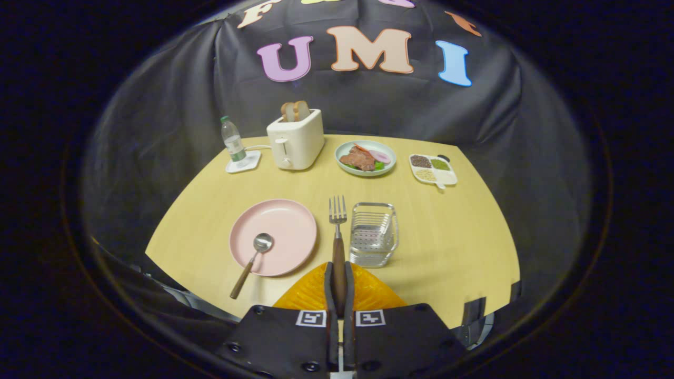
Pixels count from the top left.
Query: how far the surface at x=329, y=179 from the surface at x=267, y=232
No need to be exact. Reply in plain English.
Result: Approximately 10 in.
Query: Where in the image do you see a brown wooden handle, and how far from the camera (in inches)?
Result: x=249, y=266, 11 in
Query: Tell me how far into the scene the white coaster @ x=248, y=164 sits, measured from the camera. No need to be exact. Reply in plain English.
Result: About 23 in from the camera.
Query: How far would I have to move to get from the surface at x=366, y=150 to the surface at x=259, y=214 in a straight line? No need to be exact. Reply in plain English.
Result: Around 16 in, point to point.
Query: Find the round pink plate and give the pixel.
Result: x=285, y=218
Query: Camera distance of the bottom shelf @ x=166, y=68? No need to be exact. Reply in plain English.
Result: I don't see any bottom shelf in this image.
